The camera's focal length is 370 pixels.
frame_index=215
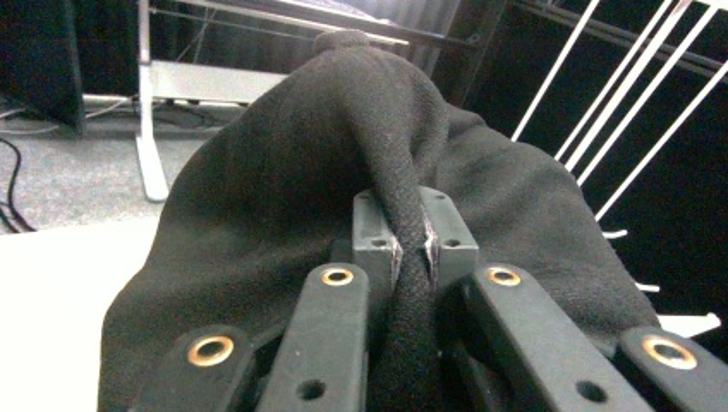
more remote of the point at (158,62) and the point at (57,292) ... point at (158,62)
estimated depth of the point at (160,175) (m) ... 1.46
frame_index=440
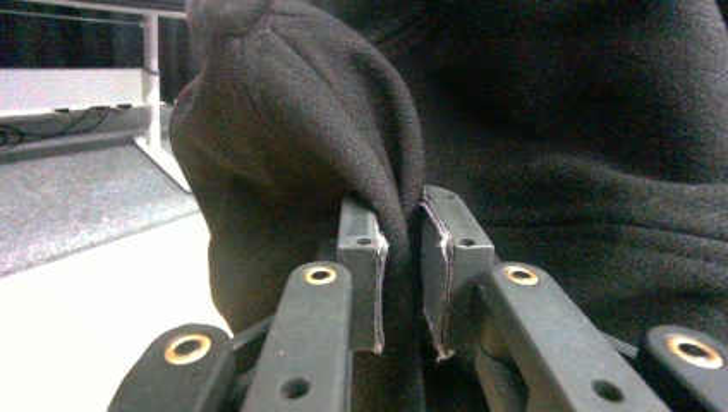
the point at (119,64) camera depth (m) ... 1.70
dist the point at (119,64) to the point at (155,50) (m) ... 0.32
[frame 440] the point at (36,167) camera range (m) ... 1.42
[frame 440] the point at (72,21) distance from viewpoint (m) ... 1.52
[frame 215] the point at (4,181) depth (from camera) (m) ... 1.27
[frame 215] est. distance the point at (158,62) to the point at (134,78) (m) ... 0.48
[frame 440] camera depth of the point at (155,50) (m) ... 1.53
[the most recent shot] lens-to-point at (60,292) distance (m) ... 1.03
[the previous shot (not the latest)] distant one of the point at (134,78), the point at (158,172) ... point at (134,78)
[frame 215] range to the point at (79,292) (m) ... 0.40
